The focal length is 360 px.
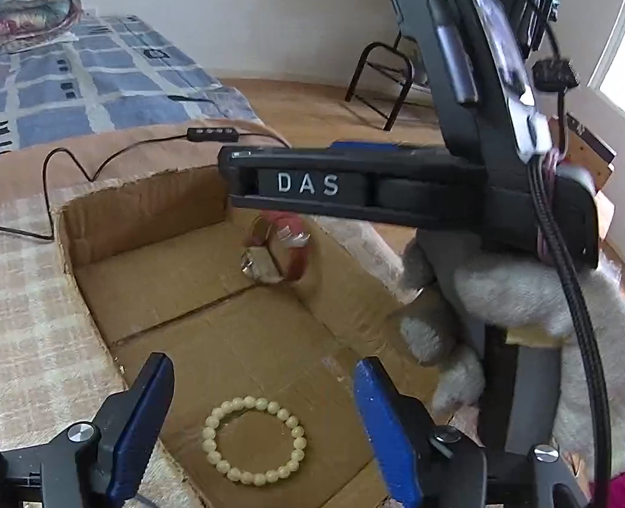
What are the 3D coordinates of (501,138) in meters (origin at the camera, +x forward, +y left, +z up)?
(0.091, -0.055, 0.033)

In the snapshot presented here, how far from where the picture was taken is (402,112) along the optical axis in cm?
200.3

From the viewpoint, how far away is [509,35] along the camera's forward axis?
0.09 meters

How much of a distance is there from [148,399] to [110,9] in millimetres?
1535

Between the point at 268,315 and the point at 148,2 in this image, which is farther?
the point at 148,2

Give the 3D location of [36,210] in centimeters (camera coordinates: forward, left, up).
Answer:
(26.6, 25.5, 4.4)

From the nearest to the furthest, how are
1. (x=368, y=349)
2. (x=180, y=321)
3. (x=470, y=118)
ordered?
(x=470, y=118)
(x=180, y=321)
(x=368, y=349)

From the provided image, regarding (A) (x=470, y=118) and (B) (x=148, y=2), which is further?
(B) (x=148, y=2)

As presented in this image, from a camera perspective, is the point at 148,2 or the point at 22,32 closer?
the point at 22,32

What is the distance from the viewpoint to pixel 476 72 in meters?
0.09

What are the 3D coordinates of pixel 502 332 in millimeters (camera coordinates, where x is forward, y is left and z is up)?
(121, -72, -28)

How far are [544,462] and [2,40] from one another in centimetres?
109.5

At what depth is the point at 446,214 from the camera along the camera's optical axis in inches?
3.78

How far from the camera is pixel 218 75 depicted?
153.4 centimetres

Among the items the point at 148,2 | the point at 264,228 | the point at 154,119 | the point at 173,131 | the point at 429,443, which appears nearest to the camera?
the point at 429,443

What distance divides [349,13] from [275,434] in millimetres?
2044

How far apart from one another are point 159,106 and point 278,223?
0.37m

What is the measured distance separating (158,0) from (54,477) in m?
1.60

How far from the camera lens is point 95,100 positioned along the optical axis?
47.5 centimetres

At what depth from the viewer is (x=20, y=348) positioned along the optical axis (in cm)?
18.1

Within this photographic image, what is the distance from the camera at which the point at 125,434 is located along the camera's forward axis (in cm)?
6.6

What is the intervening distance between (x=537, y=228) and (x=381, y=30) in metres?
2.24

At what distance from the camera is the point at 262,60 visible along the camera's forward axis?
1.62 meters
